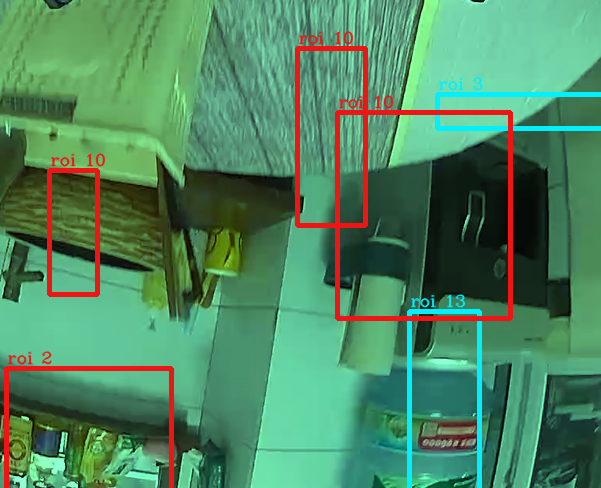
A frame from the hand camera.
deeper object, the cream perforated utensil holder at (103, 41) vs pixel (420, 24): pixel (420, 24)
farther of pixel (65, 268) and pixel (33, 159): pixel (65, 268)
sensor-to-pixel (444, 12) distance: 306 mm
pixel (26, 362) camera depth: 1067 mm
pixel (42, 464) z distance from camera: 987 mm
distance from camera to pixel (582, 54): 322 mm
